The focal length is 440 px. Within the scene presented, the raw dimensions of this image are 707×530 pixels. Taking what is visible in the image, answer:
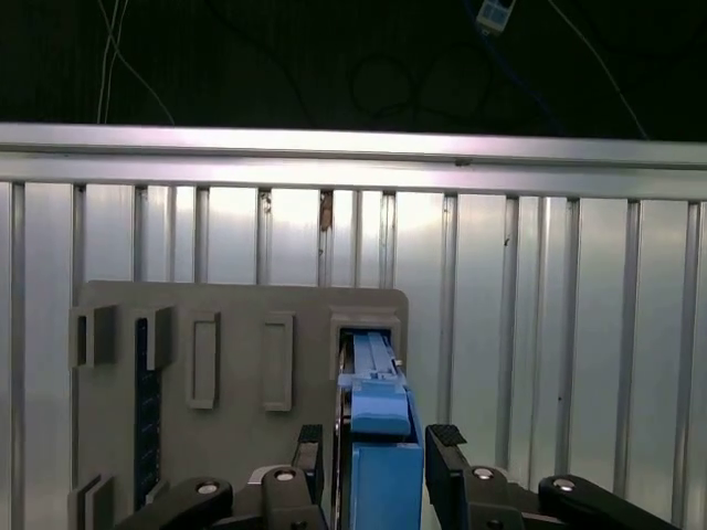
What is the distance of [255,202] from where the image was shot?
0.926 feet

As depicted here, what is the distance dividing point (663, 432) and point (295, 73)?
3.486 ft

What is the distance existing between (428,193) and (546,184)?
77 mm

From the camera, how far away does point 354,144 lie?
280 mm

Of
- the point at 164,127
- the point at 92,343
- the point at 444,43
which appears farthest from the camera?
the point at 444,43

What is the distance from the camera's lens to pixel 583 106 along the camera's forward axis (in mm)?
1109

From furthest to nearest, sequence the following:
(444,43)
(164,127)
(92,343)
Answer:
(444,43) → (164,127) → (92,343)

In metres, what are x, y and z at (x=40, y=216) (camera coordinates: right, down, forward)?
(-0.201, -0.034, 0.281)

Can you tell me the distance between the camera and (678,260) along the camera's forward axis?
285mm

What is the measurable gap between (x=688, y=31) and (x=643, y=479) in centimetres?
129.1

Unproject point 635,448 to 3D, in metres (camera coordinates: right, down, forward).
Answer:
(0.190, 0.119, 0.288)

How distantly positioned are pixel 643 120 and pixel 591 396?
3.679ft

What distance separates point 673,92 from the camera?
1112 mm

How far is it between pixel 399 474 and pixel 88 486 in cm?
24.0

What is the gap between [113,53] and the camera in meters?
1.096

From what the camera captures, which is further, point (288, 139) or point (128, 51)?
point (128, 51)

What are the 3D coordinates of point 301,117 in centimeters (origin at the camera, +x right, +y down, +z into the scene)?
(-12.5, -38.3, 110.0)

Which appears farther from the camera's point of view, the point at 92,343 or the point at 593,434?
the point at 593,434

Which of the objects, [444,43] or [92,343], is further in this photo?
[444,43]

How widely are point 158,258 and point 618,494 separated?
13.43 inches

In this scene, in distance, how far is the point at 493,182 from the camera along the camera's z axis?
0.282 metres

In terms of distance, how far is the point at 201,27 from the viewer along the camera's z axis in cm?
108.8

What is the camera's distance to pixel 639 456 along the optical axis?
288mm
